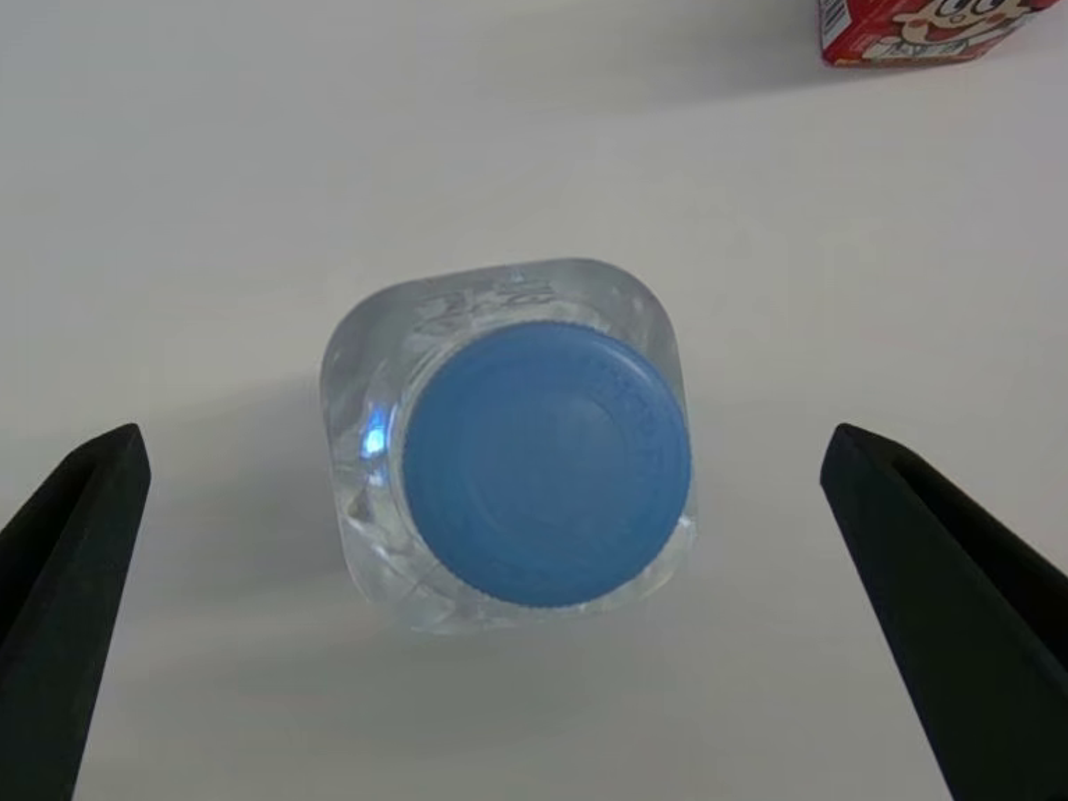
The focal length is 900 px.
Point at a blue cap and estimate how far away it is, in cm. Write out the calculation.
Position in the image: (549, 432)
Endpoints: (403, 464), (689, 464)
Size in pixels = 689 - 403 = 286 px
True size ~ 3.1 cm
Depth = focal length * true size / size in pixels = 900 * 3.1 / 286 = 9.8 cm
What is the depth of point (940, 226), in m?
0.267
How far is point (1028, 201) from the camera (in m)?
0.266
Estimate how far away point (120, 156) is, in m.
0.267
